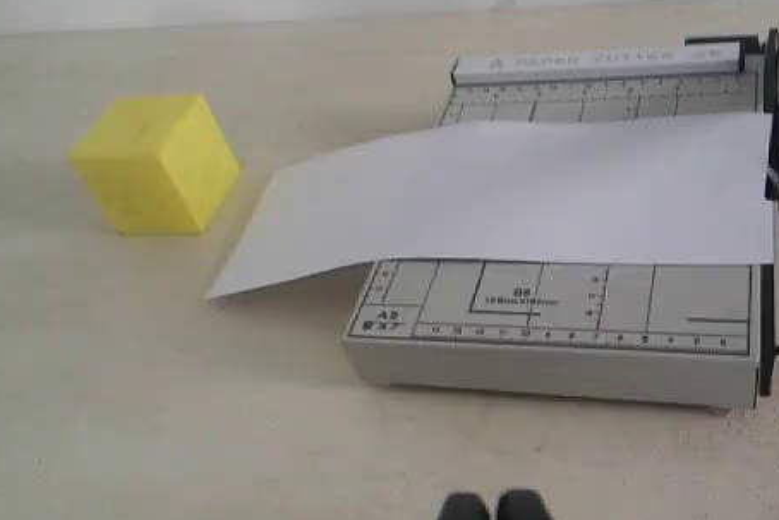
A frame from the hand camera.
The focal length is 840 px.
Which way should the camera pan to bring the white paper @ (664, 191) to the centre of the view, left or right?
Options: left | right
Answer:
right
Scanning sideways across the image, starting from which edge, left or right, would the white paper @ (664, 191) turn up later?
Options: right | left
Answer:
left
